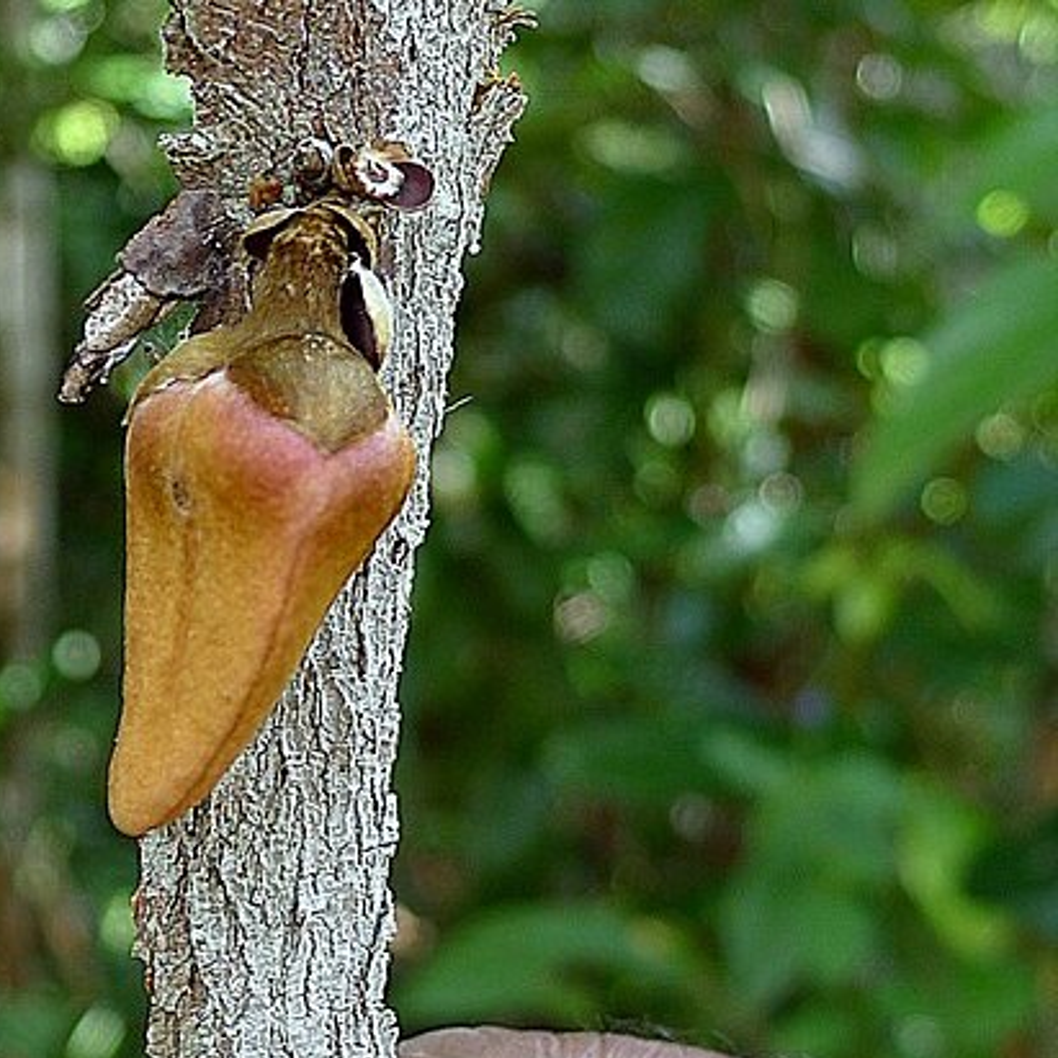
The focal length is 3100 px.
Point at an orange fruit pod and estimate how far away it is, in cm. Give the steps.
Position in the image: (248, 508)
Edges: (140, 832), (341, 209)
Apparent span = sqrt((341 - 140)**2 + (832 - 209)**2) = 655 px
Actual span ~ 5.4 cm
Depth = focal length * actual span / apparent span = 3100 * 5.4 / 655 = 25.6 cm
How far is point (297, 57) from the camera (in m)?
0.268
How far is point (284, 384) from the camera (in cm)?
25.5
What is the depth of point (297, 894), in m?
0.276
